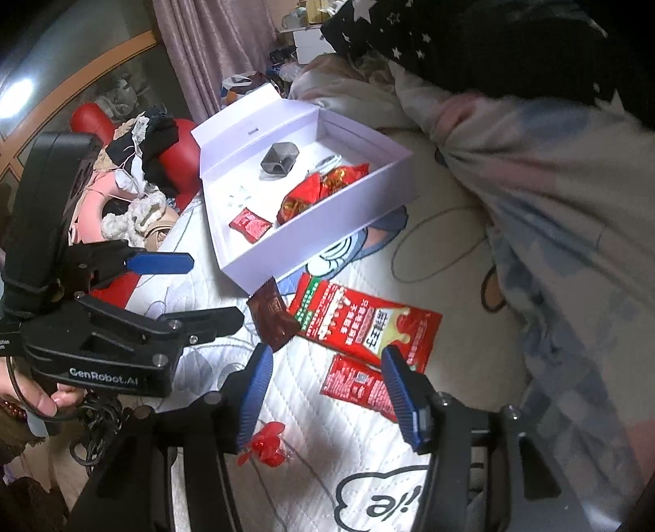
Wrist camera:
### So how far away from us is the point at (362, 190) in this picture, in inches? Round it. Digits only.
9

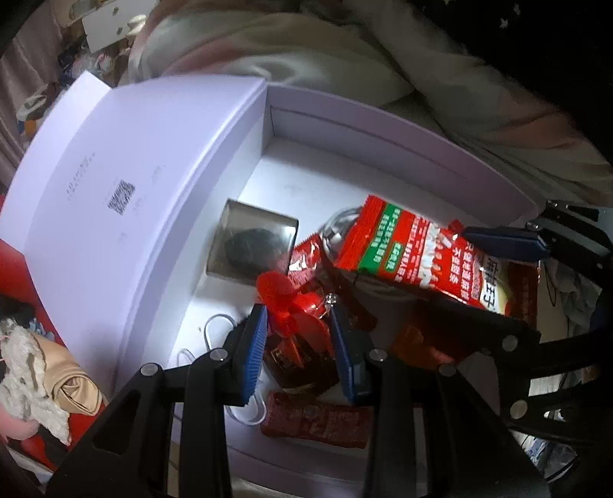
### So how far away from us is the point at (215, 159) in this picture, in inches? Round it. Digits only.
5

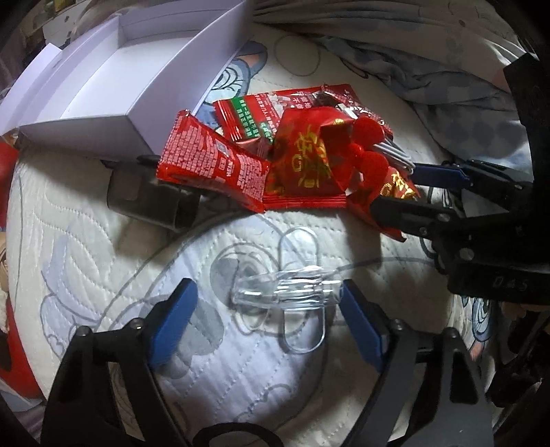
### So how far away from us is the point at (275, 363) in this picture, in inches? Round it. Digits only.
4

